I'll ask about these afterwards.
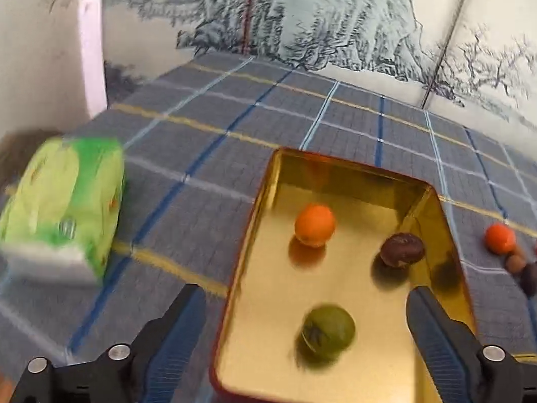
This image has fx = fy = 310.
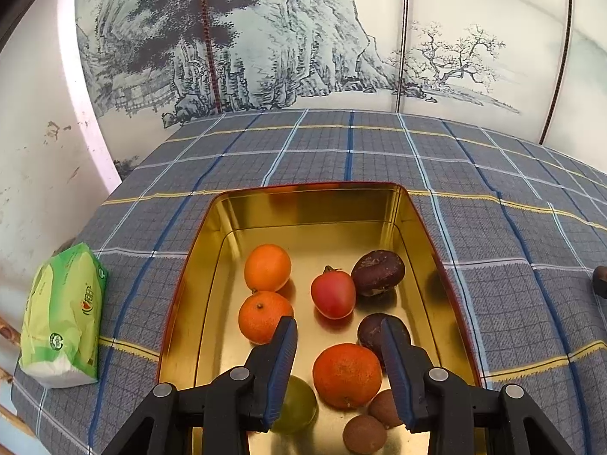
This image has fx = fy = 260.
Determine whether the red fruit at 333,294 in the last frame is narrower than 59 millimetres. Yes
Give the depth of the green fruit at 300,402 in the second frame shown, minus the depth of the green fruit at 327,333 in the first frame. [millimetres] -65
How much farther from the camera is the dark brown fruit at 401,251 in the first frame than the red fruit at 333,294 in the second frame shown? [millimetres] 89
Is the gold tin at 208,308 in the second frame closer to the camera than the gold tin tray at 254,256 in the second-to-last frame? Yes
